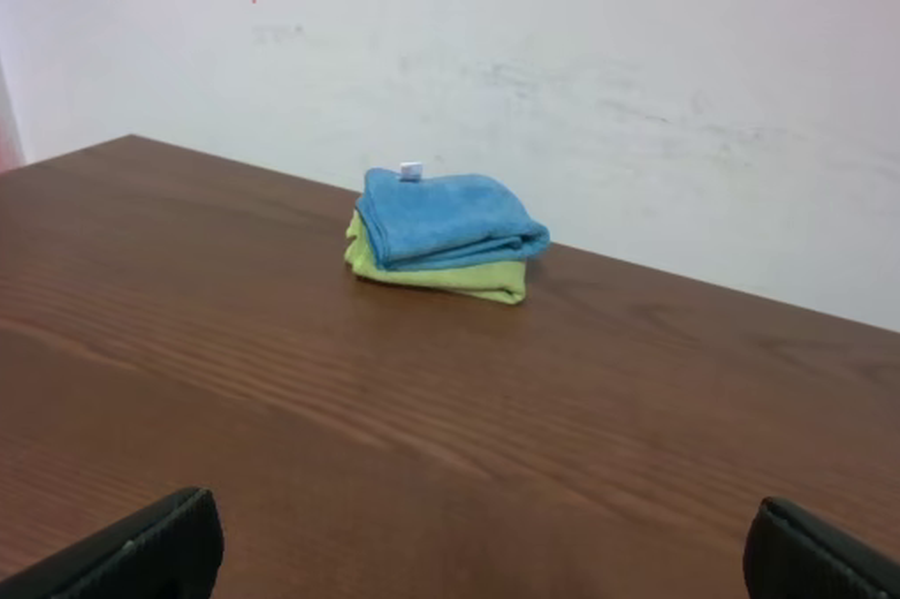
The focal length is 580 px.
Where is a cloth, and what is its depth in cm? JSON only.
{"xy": [446, 221], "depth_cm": 48.6}
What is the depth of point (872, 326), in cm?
59.4
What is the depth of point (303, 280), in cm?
47.3
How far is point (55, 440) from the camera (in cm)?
29.8
